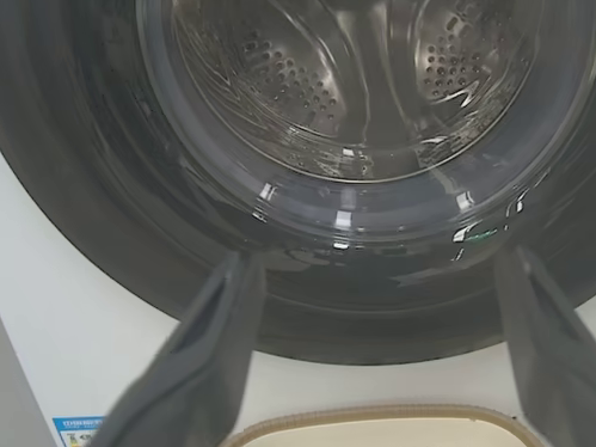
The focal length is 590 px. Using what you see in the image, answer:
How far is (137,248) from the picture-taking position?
0.424m

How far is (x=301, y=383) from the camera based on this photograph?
53.8 cm

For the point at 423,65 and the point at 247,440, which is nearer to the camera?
the point at 423,65

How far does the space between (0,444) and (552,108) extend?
0.678 meters

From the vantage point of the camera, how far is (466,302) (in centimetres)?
43.3

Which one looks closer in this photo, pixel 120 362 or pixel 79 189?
pixel 79 189

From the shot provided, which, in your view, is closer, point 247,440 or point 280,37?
point 280,37

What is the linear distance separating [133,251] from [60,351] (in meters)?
0.151

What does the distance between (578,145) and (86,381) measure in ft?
1.443

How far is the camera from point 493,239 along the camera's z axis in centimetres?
42.4

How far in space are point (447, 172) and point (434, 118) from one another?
4.5 cm

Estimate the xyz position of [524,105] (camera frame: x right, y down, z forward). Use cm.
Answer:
(16.6, -8.5, 41.0)

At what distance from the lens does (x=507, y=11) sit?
0.378 m

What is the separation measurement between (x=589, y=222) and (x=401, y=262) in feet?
0.453

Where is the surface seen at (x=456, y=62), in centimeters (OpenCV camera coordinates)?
(11.5, -11.7, 41.2)

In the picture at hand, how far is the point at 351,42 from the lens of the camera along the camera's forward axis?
16.15 inches

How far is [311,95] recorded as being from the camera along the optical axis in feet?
1.421

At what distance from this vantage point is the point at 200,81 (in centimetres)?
40.7

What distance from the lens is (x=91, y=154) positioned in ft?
1.294

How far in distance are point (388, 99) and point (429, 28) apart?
2.44 inches

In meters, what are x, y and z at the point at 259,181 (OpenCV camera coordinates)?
(-0.027, -0.031, 0.439)
